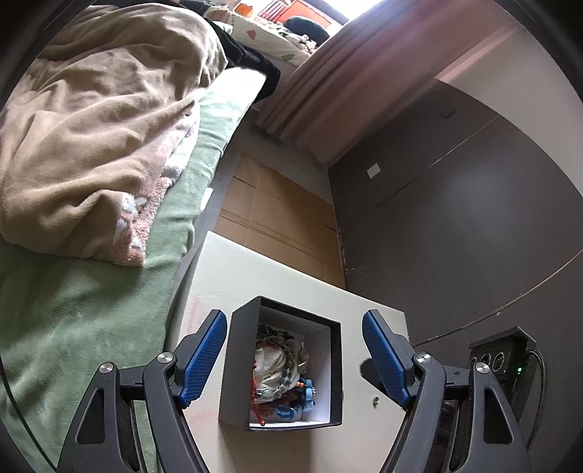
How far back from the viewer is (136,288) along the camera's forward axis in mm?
175

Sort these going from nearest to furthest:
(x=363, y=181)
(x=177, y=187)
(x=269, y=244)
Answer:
(x=177, y=187) → (x=269, y=244) → (x=363, y=181)

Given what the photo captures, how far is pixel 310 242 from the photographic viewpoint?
3.665 feet

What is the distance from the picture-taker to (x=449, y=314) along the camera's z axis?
62.6cm

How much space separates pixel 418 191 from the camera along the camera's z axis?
925 millimetres

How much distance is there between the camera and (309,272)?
1000 mm

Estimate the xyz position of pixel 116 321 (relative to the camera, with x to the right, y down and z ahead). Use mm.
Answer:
(-157, 61, 147)

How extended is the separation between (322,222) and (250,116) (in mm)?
894

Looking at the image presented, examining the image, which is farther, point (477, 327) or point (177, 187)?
point (477, 327)

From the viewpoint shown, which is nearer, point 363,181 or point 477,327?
point 477,327

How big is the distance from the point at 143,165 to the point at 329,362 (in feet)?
0.997

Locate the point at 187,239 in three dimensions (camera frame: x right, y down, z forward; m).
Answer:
(-0.130, -0.016, 0.254)

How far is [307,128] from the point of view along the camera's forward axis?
1344mm

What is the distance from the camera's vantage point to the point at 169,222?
9.19 inches

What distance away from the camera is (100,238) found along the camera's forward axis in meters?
0.148

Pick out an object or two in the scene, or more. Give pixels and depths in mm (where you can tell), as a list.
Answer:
- dark grey wall [455, 218]: 725 mm
- green sheet [73, 309]
- tan blanket [95, 127]

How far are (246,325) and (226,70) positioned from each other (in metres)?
0.839

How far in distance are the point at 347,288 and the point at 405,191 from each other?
22.53 inches
